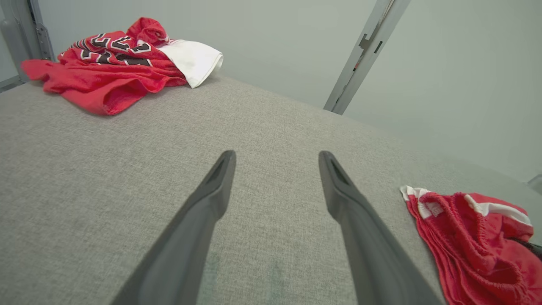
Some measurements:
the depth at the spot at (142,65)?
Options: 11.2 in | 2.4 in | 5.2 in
11.2 in

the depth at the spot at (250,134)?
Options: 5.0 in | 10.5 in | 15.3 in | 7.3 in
10.5 in

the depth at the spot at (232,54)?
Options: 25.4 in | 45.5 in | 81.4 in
25.4 in

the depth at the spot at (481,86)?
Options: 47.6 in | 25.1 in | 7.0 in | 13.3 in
25.1 in

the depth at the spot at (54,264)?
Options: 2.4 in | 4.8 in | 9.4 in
4.8 in

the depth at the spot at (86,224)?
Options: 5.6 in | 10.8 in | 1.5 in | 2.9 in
5.6 in

